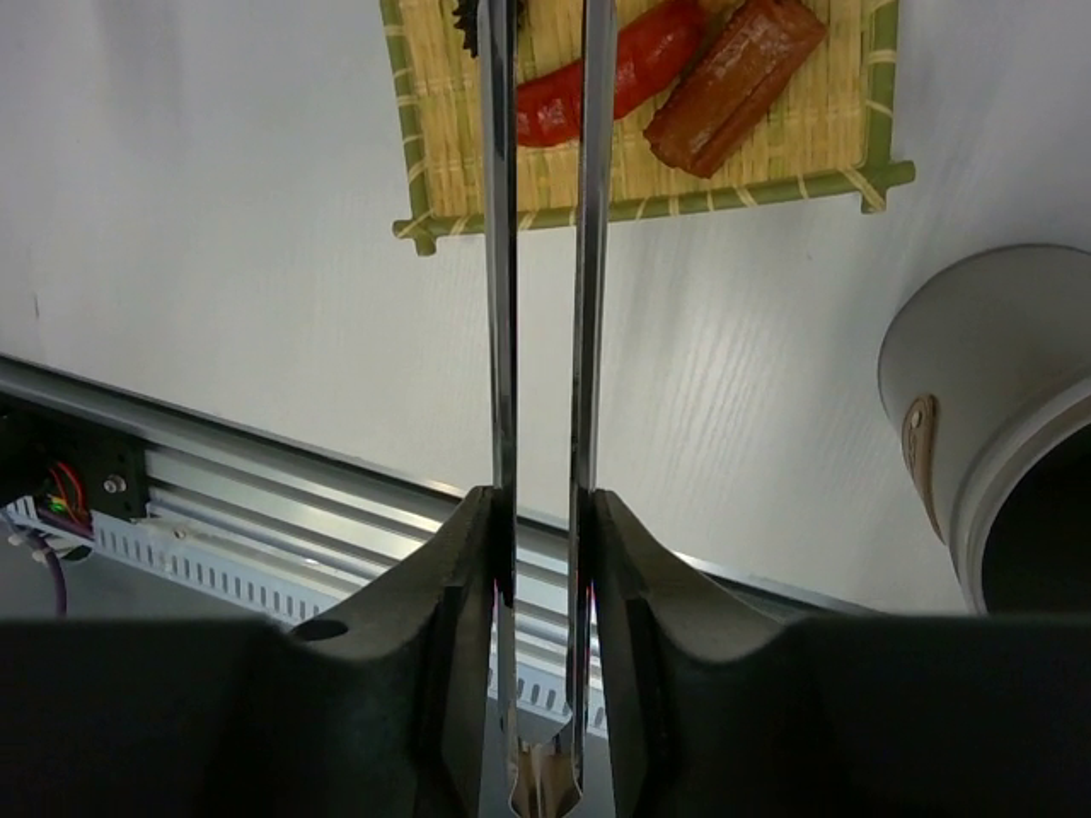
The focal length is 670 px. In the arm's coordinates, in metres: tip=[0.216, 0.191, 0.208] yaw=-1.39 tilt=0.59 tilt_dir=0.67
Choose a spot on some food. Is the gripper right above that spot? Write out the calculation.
Food: pixel (771, 34)
Going straight down, the gripper lands at: (669, 319)
Gap right in the picture ≈ 0.036 m
Gap up in the picture ≈ 0.117 m
Picture right, in the arm's axes = (cos(yaw), sin(yaw)) = (cos(-1.39), sin(-1.39)) = (0.180, -0.984)
Picture up, in the arm's axes = (-sin(yaw), cos(yaw)) = (0.984, 0.180)
Move = gap right × picture right + gap up × picture up = 0.036 × (0.180, -0.984) + 0.117 × (0.984, 0.180) = (0.122, -0.014) m
Goal = tip + move = (0.216, 0.191) + (0.122, -0.014) = (0.338, 0.177) m
Length of the move = √(0.122² + (-0.014)²) = 0.123 m
Lined up (within 0.02 m)? 0.123 ≥ 0.02, so no
